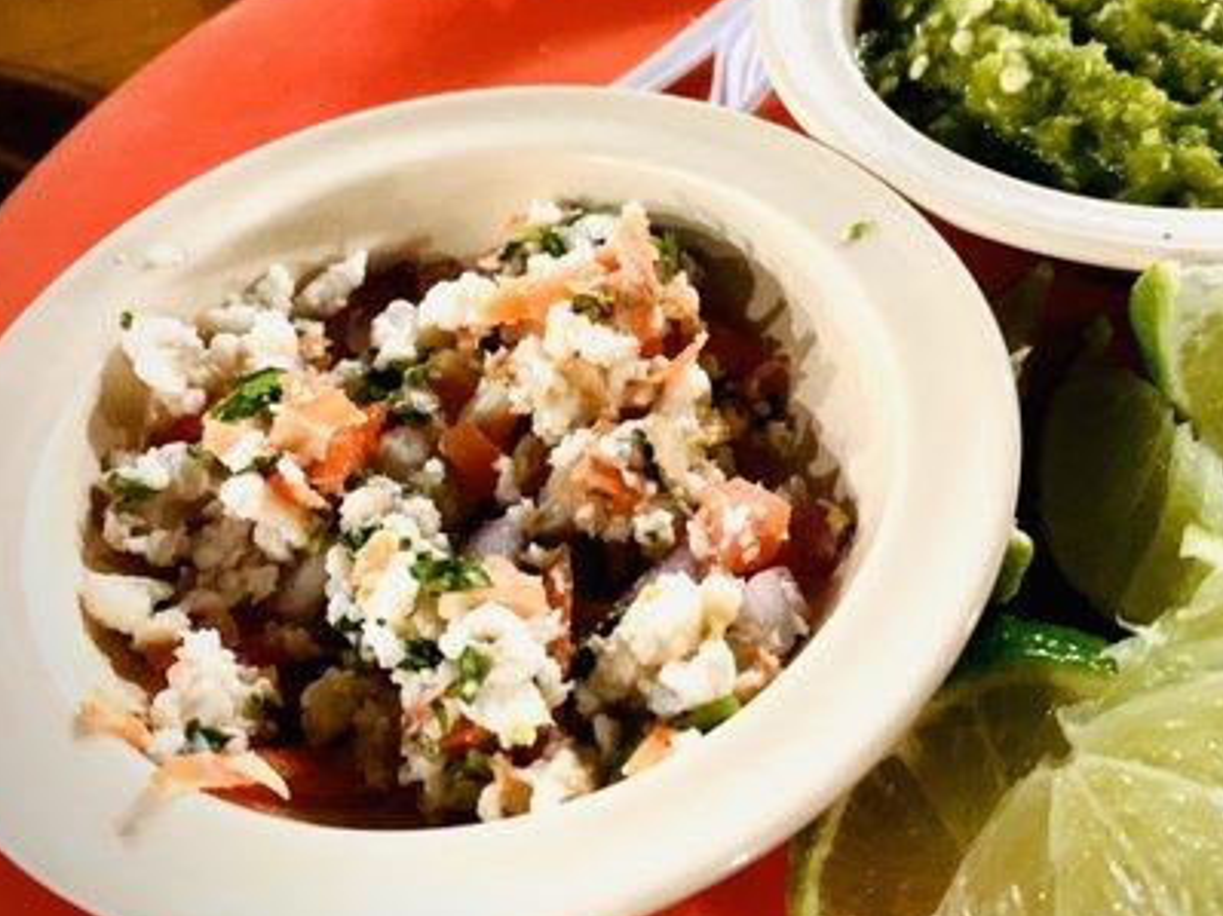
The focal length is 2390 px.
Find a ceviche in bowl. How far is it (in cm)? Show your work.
Position in the image: (455, 525)
Endpoints: (87, 611), (810, 439)
Apparent size = √((810 - 87)² + (611 - 439)²) = 743 px
Actual size ≈ 8.3 cm
Depth = focal length · actual size / apparent size = 2390 · 8.3 / 743 = 26.7 cm
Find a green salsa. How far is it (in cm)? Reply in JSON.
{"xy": [1147, 56], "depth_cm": 32.8}
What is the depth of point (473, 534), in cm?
27.0
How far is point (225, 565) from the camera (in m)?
0.268
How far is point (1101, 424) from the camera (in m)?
0.289
